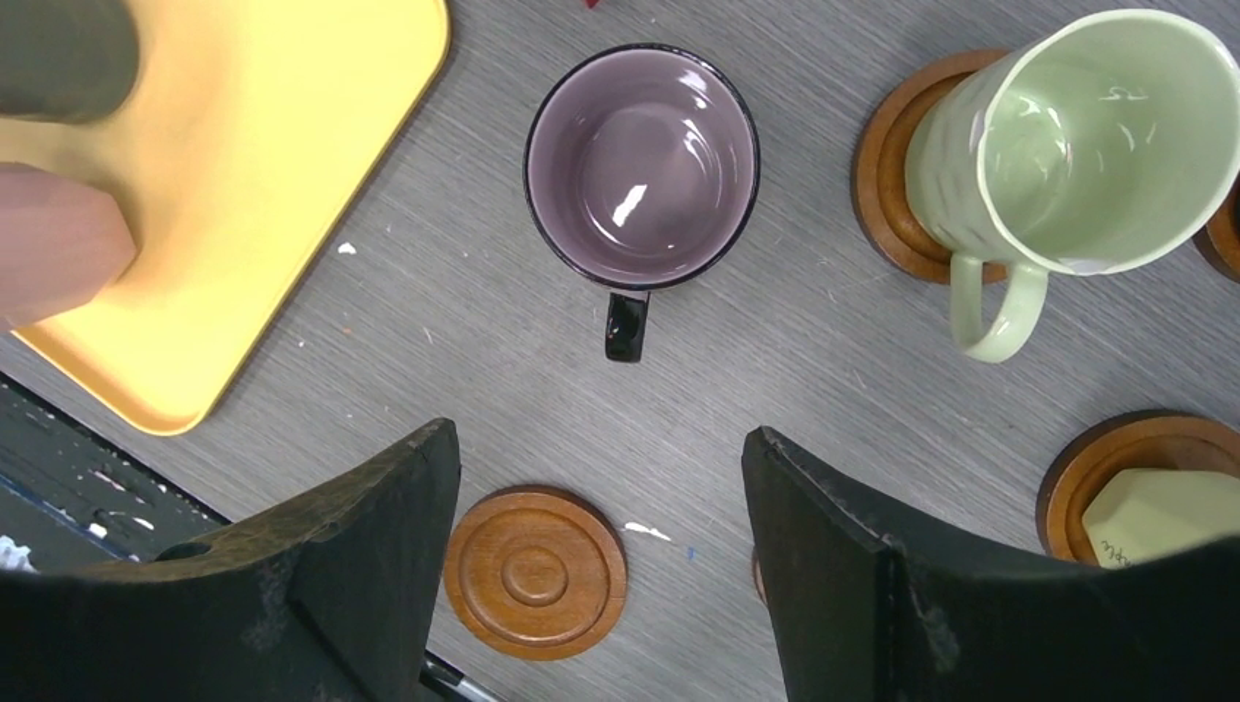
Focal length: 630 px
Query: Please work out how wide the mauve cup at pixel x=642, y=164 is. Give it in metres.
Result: I'd say 0.088 metres.
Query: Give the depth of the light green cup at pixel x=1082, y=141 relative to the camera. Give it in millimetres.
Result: The depth is 281 millimetres.
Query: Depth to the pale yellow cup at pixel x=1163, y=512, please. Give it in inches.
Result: I'd say 11.0 inches.
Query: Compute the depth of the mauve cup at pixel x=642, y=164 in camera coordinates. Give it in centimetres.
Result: 31.3 centimetres or so.
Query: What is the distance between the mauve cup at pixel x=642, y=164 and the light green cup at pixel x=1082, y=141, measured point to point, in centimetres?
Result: 19.9 centimetres or so.
